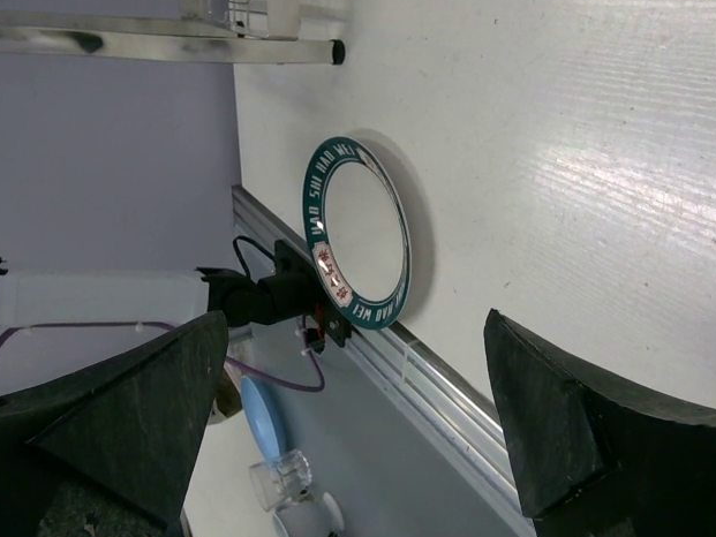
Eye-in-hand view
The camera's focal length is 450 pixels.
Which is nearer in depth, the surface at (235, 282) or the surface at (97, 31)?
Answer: The surface at (97, 31).
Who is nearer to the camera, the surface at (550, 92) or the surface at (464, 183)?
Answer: The surface at (550, 92).
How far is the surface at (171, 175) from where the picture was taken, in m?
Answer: 0.745 m.
